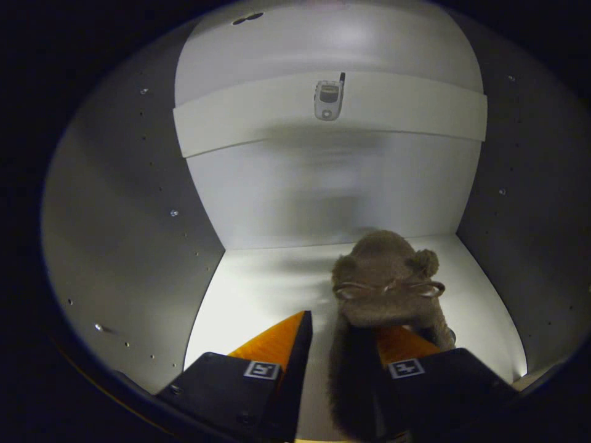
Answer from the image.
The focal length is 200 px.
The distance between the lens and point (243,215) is 24.5 cm.
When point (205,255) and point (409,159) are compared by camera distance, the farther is point (205,255).
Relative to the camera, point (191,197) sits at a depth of 22.2 cm.
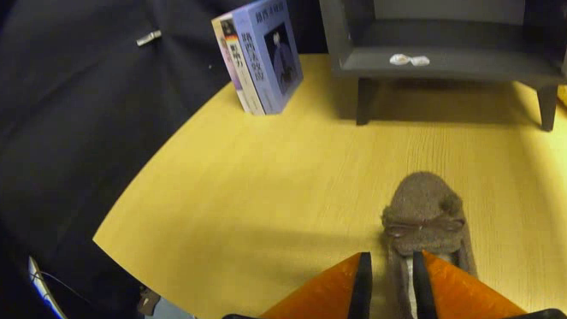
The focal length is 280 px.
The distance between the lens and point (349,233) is 31.7 cm.
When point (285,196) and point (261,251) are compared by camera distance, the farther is point (285,196).
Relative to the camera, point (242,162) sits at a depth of 47.8 cm.
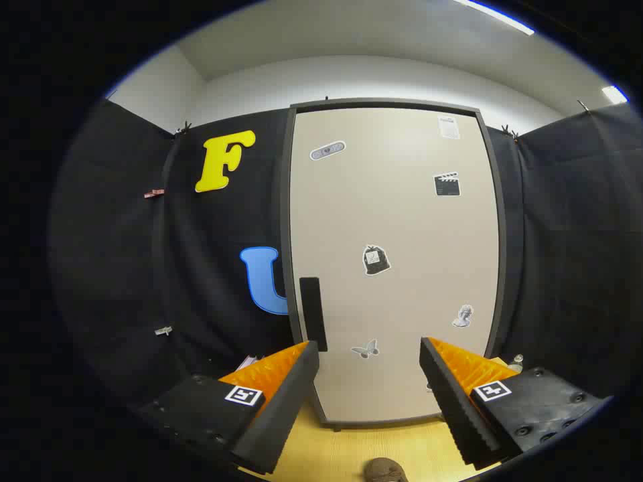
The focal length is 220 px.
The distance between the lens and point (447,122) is 30.8 cm.
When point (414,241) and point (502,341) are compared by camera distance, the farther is point (502,341).
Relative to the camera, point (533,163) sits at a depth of 67.4 cm.
